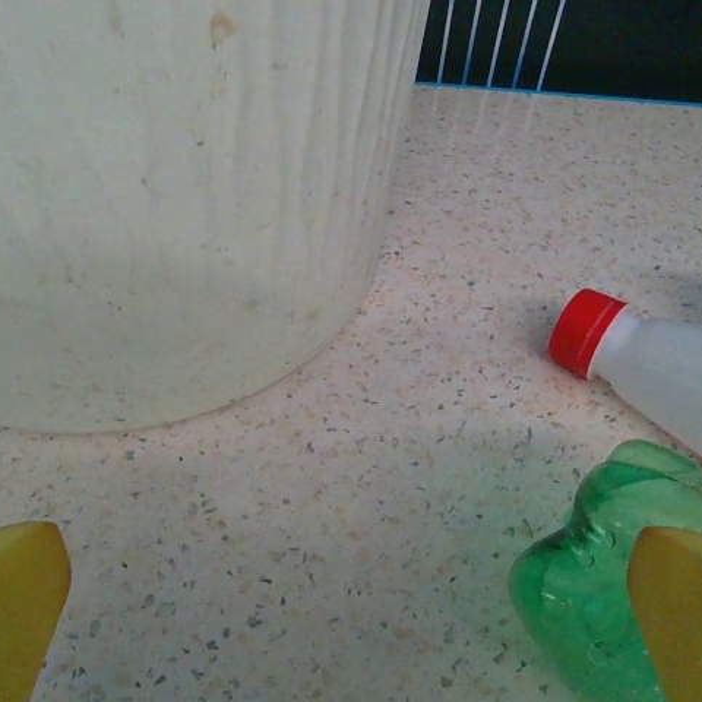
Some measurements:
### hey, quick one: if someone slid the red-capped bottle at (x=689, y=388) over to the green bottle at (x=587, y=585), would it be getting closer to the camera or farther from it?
Closer.

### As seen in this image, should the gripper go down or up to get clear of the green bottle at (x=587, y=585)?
Up.

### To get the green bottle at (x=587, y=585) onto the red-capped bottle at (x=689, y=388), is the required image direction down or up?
Up.

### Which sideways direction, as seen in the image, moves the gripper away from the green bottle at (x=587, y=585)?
Left.

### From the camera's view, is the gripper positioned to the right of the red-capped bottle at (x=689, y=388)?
No.

